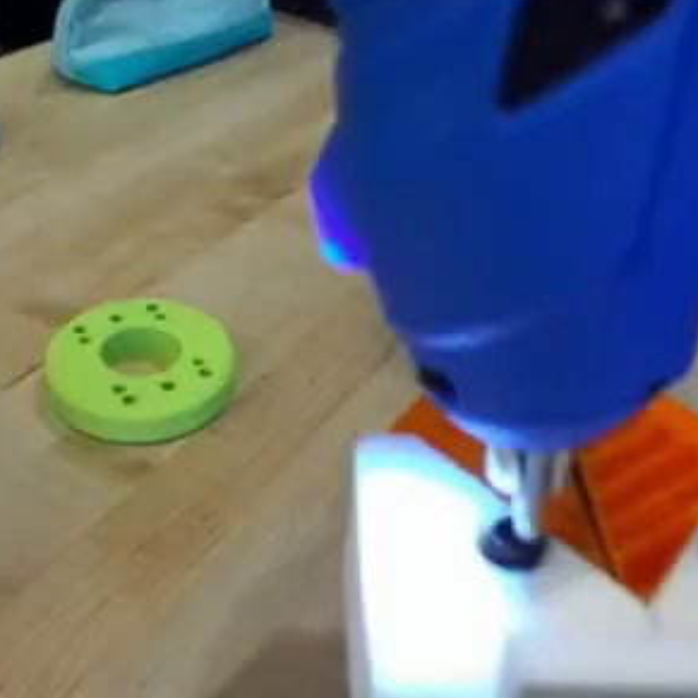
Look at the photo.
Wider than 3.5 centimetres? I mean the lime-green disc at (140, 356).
yes
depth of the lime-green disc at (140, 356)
43.1 centimetres
